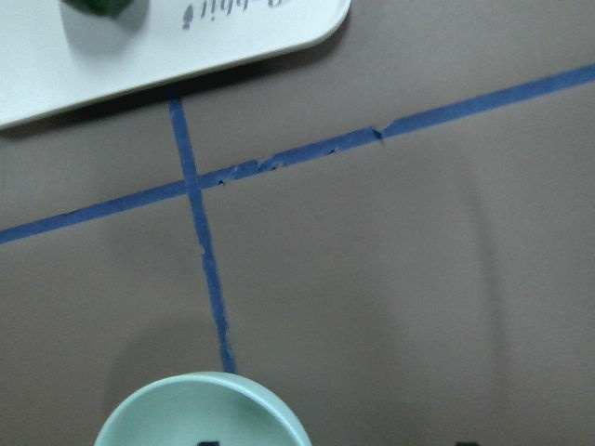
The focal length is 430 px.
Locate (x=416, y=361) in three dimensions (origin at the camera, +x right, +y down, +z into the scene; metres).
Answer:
(0.073, 0.086, 0.264)

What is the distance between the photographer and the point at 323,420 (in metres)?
0.274

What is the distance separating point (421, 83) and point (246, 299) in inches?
7.02

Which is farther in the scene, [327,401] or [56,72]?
[56,72]

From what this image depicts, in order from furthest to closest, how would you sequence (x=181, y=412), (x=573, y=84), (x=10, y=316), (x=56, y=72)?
(x=10, y=316)
(x=56, y=72)
(x=181, y=412)
(x=573, y=84)

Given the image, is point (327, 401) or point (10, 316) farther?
point (10, 316)

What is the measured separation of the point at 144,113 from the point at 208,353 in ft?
0.562

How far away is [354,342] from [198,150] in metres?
0.164

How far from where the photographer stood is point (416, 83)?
10.56 inches

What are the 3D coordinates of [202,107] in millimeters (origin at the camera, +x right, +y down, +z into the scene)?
(-66, -78, 294)

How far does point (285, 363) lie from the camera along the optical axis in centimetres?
28.0

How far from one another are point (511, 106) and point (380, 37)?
9.1 centimetres

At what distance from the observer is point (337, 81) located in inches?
10.92

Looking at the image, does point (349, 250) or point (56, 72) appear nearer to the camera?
point (349, 250)

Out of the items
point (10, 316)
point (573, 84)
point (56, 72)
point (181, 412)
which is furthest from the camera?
point (10, 316)

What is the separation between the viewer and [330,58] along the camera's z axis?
0.279 meters

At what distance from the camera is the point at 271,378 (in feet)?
0.925

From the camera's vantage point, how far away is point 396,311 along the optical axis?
0.267 m

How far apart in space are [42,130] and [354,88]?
0.228m

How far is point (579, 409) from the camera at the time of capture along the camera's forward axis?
24.6cm

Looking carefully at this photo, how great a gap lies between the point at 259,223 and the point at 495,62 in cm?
17.6

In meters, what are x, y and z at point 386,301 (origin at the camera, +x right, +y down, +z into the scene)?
(0.055, 0.050, 0.269)

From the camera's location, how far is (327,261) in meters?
0.276
